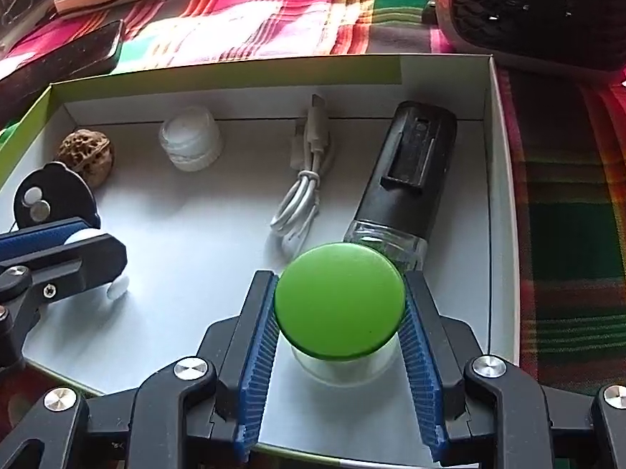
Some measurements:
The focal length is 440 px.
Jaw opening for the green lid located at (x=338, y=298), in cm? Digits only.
3.2
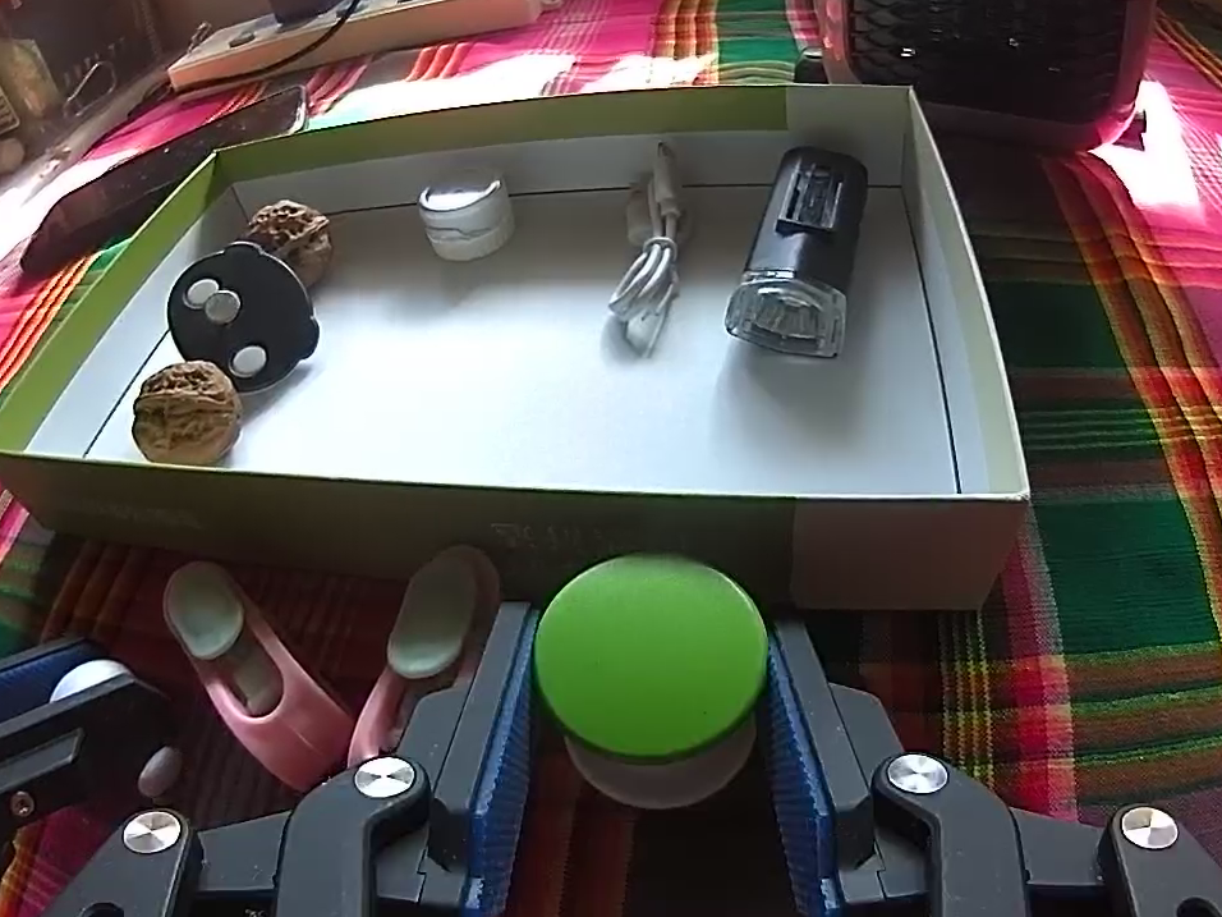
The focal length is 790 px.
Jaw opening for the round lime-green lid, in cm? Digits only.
3.2
